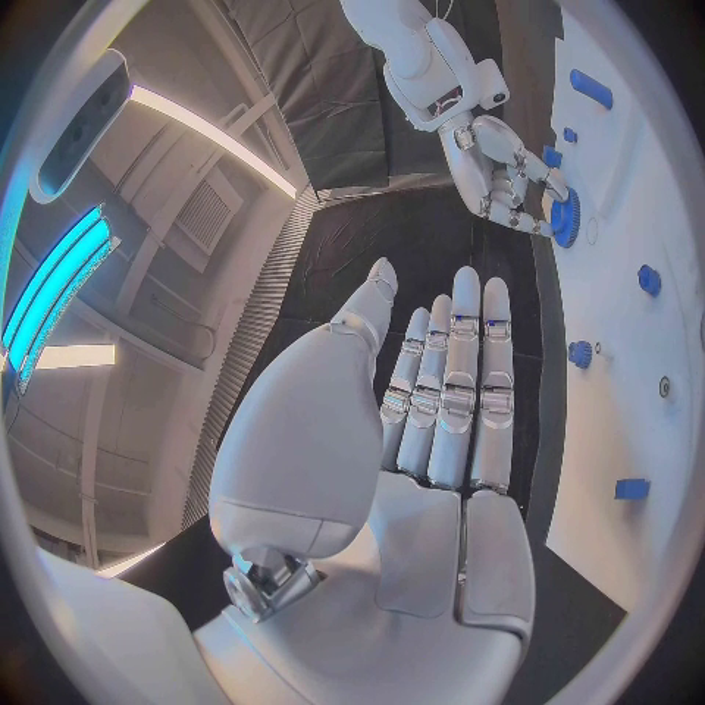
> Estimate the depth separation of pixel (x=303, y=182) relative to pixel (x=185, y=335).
0.42 meters
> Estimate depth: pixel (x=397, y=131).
0.87 meters
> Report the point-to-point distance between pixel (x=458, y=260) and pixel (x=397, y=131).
0.75 meters
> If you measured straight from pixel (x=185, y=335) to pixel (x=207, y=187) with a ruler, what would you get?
1.15 meters
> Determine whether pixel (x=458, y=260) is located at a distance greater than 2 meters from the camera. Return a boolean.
false
